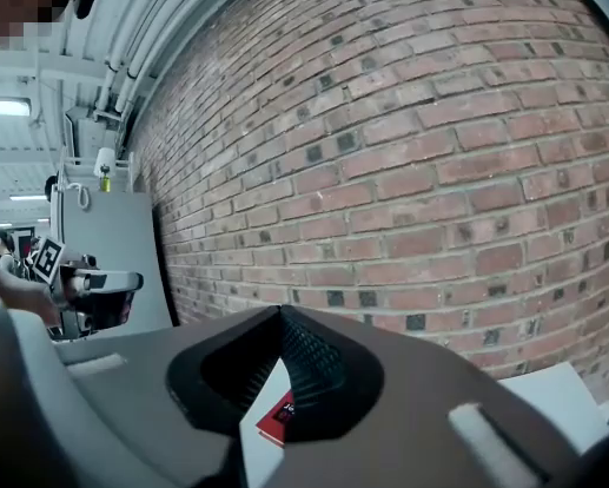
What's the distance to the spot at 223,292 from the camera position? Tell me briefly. The depth is 658 mm.
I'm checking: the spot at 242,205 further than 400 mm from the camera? yep
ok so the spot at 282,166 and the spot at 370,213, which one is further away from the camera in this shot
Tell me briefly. The spot at 282,166, by depth.
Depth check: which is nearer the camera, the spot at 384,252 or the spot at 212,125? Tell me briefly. Looks like the spot at 384,252.
